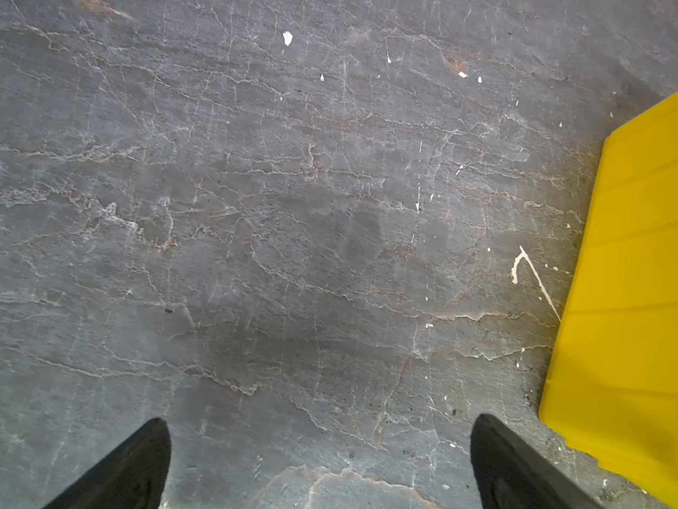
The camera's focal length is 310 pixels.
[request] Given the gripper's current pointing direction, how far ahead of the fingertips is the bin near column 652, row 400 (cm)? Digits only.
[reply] 3.0
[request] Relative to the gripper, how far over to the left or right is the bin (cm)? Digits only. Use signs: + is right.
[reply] +14.1
